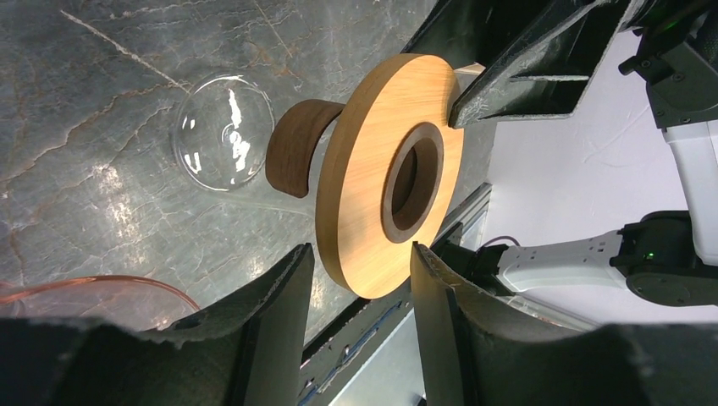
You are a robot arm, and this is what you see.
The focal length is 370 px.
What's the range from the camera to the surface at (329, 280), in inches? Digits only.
16.6
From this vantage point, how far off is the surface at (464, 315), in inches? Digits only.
3.0
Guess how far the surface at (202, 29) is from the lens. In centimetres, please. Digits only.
21.8
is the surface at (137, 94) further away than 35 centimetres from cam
No
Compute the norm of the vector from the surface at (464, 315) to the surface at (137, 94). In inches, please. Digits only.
8.2
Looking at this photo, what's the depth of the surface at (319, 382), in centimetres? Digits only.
46.5
